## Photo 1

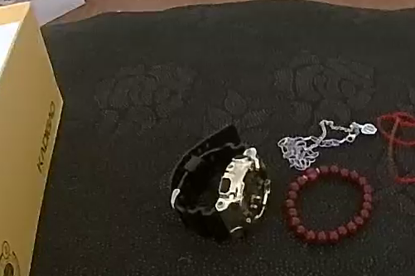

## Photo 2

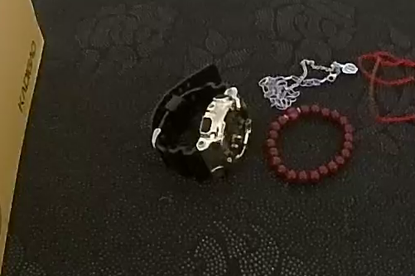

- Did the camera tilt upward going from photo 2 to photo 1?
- yes
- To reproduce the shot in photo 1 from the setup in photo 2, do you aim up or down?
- up
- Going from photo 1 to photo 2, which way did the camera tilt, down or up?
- down
